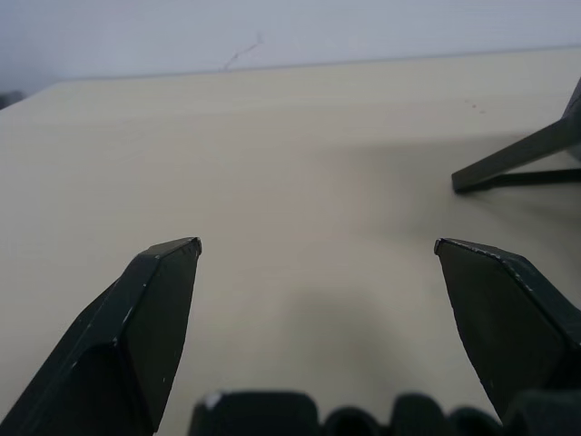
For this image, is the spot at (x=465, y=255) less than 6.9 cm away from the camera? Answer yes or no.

No

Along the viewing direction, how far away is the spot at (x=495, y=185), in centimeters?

20.3 cm

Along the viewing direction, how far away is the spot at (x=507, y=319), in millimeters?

71 mm

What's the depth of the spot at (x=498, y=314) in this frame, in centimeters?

7.4 cm

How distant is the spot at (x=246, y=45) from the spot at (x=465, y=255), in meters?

0.447 m

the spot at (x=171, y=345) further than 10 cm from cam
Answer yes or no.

No

